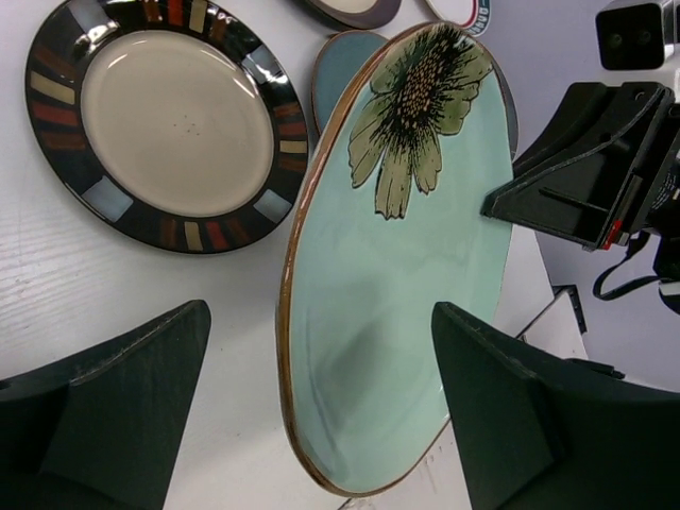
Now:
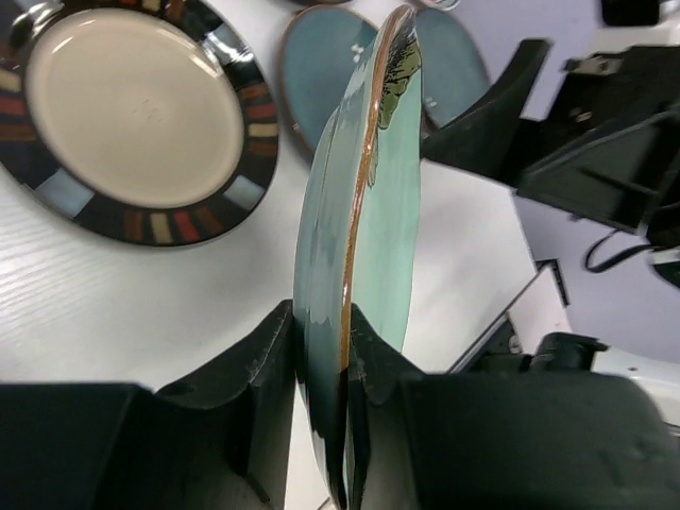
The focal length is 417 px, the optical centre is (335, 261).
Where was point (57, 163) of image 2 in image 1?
[103, 170]
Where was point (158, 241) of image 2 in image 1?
[190, 248]
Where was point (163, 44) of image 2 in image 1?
[204, 63]
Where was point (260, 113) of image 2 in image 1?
[291, 130]
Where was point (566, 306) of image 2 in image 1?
[583, 333]
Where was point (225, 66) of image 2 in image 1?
[261, 85]
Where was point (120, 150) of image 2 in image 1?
[160, 160]
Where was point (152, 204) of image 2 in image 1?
[186, 213]
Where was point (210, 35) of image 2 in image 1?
[248, 57]
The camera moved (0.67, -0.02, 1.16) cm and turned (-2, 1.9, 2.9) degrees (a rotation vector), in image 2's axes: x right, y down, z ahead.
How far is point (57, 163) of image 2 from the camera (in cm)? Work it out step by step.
Match in image 1: (103, 170)
Lens distortion: small
Corrected for the turn = (103, 170) rotated by (2, -1.9, -2.9) degrees = (78, 165)
Disparity in x = 78 - 57 = 21 px
Pixels from centre = 78 - 335 = -257 px
Depth = (focal length · move right - pixels from centre · move ahead) / disparity = (417 · 0.67 - (-257) · 1.16) / 21 = (279.39 - (-298.12)) / 21 = 577.51 / 21 = 27.5 cm
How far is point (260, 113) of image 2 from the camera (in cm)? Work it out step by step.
Match in image 1: (291, 130)
Lens distortion: small
Corrected for the turn = (291, 130) rotated by (2, -1.9, -2.9) degrees = (269, 116)
Disparity in x = 269 - 260 = 9 px, too small to triangulate
Depth ≈ 37.7 cm
